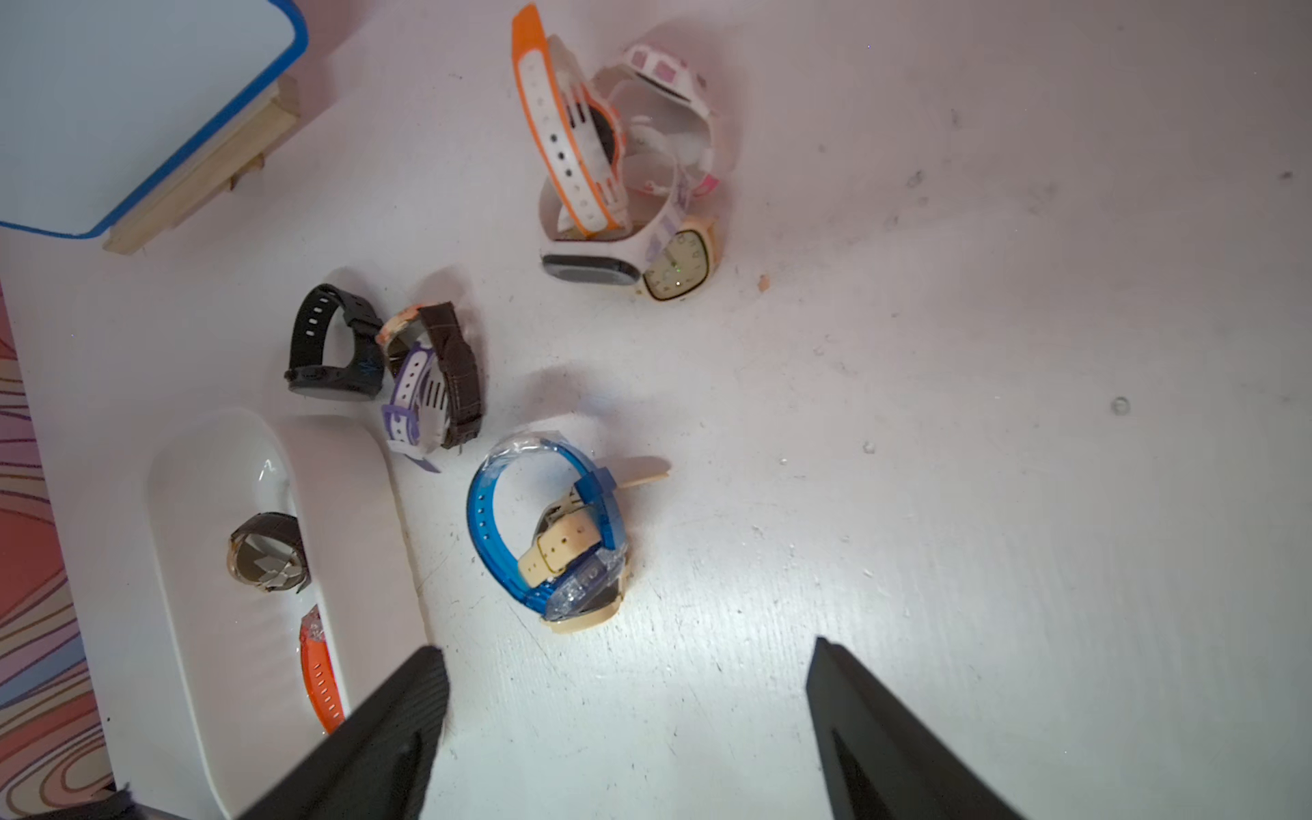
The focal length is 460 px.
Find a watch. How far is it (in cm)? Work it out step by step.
Position in the image: (352, 383)
Endpoints: (329, 398), (350, 293)
Size in the image = sqrt((350 - 329)^2 + (398 - 293)^2) = 107 px
True size ≈ 5.8 cm
Distance = focal length * true size / size in the image = 460 * 5.8 / 107 = 24.9 cm
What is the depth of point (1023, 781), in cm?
17.9
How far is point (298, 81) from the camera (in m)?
0.293
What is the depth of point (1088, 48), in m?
0.154
